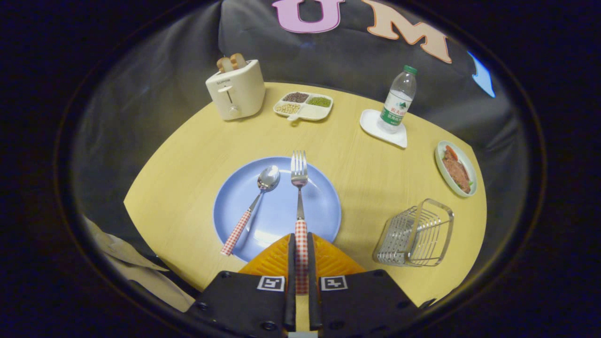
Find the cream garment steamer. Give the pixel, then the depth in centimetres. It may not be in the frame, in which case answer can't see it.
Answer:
can't see it
Can you tell how far point (324, 210) is from the camera in centimetres? Leave out the unit.
Answer:
24.4
Figure out the depth difference between point (202, 87) and the closer point (392, 111)
Measure in centimetres. Leave out the unit.
Answer:
27.6
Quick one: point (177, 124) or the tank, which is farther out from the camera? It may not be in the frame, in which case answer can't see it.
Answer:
can't see it
Where in the image can you see the yellow wooden table? It may not be in the frame, in which case answer can't see it.
Answer:
(188, 154)
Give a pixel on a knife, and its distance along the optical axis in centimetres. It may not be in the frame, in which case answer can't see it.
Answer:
can't see it
At which pixel can you see a round blue plate, and how far away, in centimetres? It may not be in the frame, in which case answer can't see it.
Answer:
(319, 206), 25.0 centimeters
